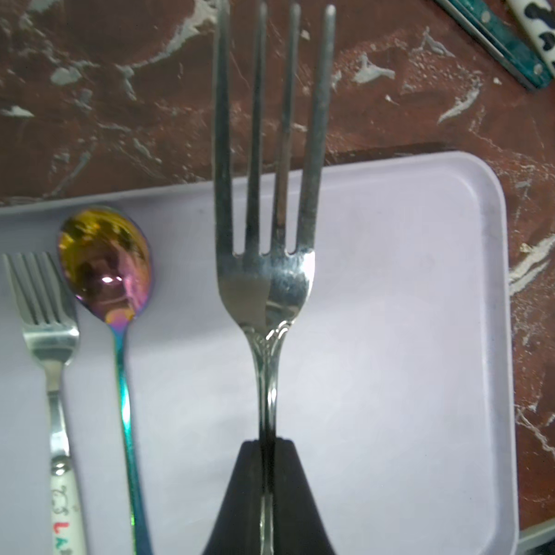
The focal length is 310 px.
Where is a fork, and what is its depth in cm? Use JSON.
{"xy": [264, 284], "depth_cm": 8.7}
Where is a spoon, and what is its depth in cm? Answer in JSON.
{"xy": [104, 249], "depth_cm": 13.3}
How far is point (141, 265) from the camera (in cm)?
14.3
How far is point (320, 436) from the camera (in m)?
0.187
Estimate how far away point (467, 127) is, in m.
0.191
